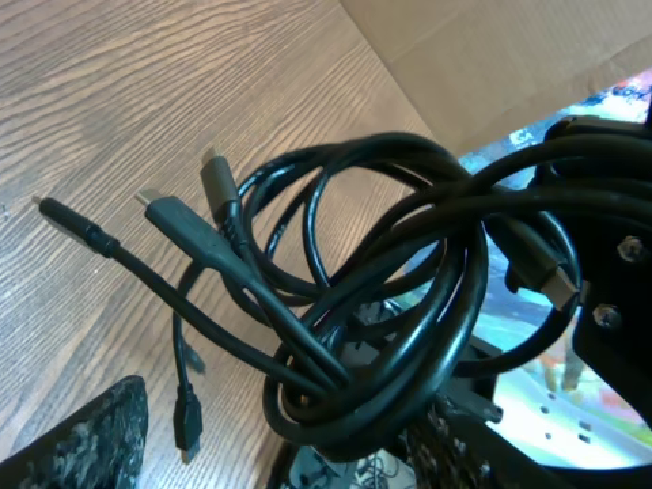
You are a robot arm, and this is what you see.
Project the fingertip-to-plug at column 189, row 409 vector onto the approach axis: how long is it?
around 0.184m
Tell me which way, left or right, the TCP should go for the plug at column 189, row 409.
left
